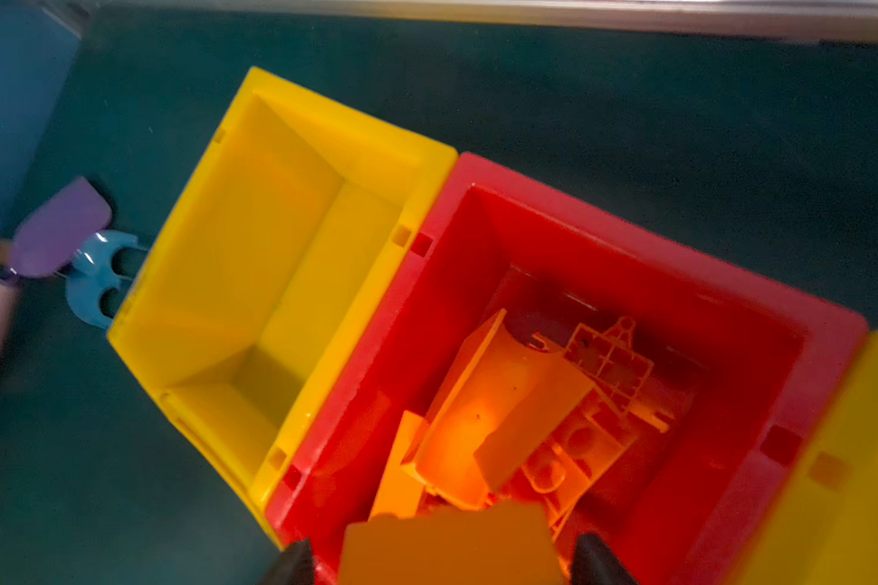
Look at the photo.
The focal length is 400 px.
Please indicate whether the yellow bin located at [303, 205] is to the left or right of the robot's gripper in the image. Left
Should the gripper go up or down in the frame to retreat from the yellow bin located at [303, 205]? Down
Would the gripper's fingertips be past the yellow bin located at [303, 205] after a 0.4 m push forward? Yes
